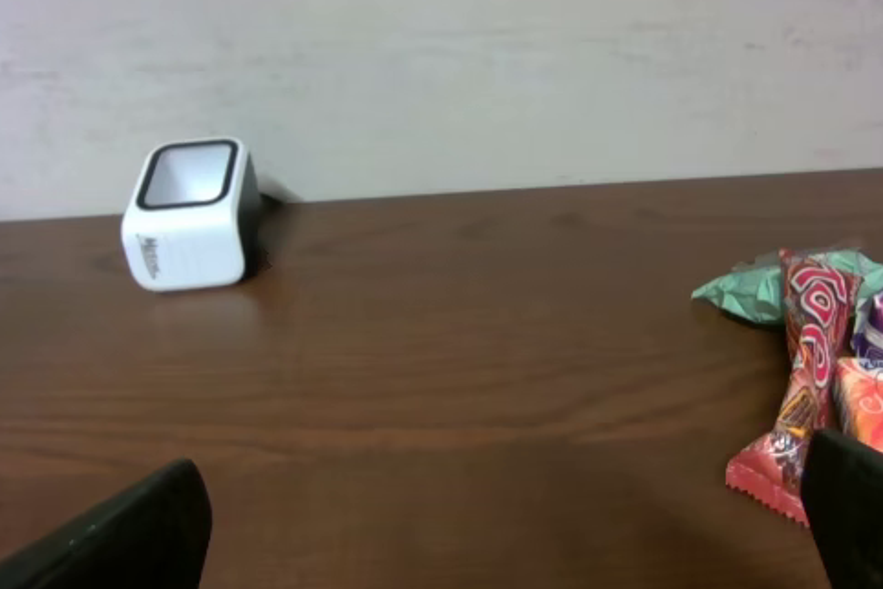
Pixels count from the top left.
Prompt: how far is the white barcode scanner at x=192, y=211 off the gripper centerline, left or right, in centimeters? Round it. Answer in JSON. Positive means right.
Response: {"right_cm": -22}

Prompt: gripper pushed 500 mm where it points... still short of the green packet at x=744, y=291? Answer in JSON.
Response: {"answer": false}

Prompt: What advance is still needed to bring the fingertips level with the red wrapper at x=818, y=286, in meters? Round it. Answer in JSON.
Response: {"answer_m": 0.24}

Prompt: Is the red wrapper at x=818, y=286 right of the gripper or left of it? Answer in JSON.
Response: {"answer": "right"}

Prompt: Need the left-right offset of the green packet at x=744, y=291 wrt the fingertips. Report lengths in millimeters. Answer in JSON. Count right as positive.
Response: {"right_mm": 168}

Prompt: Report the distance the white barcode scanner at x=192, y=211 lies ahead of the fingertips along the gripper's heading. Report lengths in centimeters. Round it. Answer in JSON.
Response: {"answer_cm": 34}

